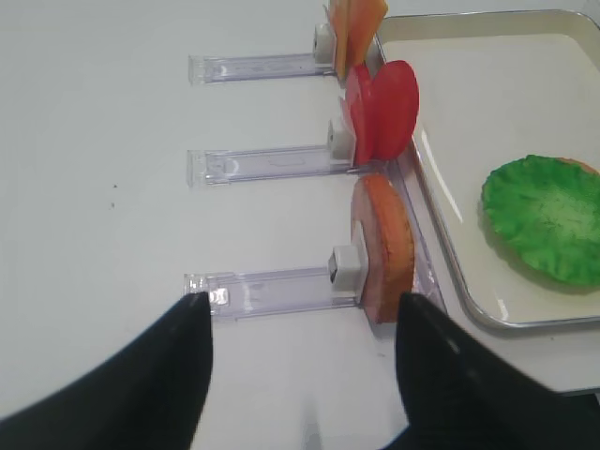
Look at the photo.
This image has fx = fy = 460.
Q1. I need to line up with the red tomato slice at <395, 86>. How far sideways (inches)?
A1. right by 3.0

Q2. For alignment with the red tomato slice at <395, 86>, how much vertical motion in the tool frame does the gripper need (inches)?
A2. up by 0.9

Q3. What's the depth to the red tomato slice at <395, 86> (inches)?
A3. 14.4

